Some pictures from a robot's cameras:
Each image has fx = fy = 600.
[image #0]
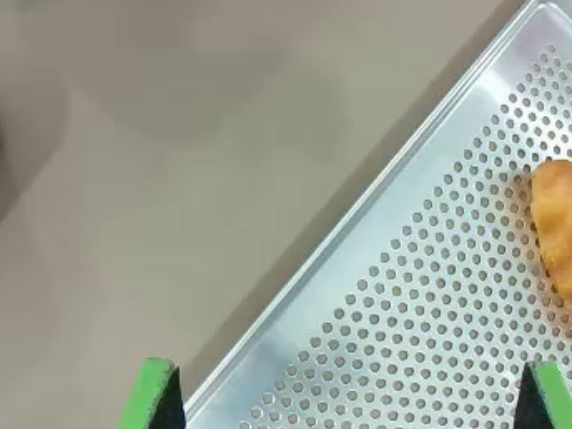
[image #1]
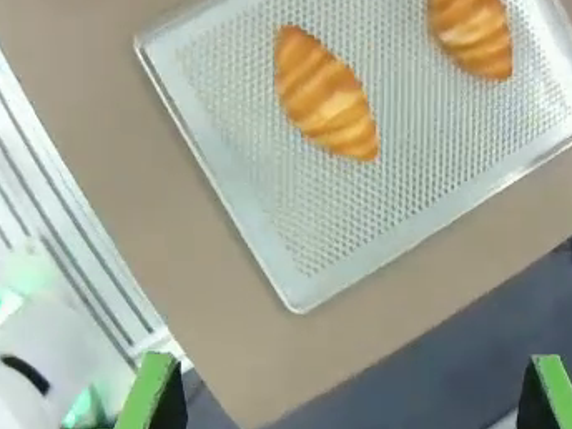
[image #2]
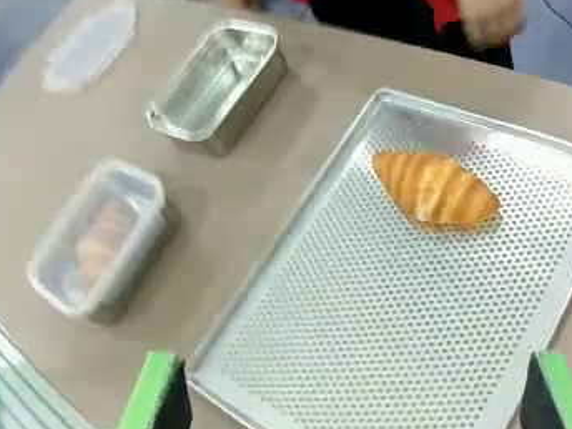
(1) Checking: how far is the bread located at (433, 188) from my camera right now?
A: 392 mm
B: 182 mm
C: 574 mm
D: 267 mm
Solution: C: 574 mm
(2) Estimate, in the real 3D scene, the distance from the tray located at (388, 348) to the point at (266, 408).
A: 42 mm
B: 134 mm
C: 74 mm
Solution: B: 134 mm
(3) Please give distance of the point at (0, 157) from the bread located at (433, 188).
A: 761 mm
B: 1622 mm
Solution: A: 761 mm
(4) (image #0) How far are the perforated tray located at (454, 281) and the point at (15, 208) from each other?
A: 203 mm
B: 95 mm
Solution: A: 203 mm
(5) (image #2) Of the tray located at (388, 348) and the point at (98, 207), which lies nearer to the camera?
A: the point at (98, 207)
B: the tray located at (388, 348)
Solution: B: the tray located at (388, 348)
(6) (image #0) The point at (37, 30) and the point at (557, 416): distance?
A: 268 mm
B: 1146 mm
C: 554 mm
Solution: A: 268 mm
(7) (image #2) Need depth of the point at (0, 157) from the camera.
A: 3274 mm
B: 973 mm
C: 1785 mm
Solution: B: 973 mm
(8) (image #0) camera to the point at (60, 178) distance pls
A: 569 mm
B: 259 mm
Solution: B: 259 mm
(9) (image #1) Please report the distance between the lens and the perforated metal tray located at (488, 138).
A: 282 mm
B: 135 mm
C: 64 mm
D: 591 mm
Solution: D: 591 mm
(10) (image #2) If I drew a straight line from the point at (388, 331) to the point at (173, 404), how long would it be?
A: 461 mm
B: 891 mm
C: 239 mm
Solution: A: 461 mm
